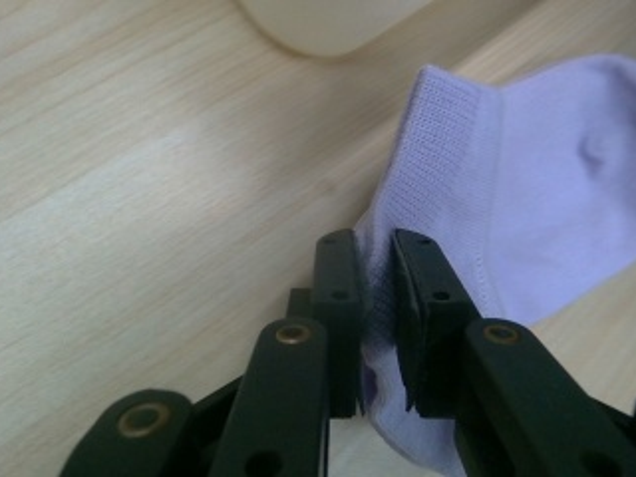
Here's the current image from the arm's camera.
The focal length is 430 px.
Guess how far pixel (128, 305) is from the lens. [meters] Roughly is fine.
0.11 meters
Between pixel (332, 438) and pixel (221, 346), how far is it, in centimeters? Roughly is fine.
4 centimeters
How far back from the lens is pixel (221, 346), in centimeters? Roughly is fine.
12 centimeters
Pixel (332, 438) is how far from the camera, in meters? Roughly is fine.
0.12 meters
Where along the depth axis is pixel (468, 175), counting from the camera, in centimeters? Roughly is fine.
13 centimeters
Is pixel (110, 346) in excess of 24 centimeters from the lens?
nope
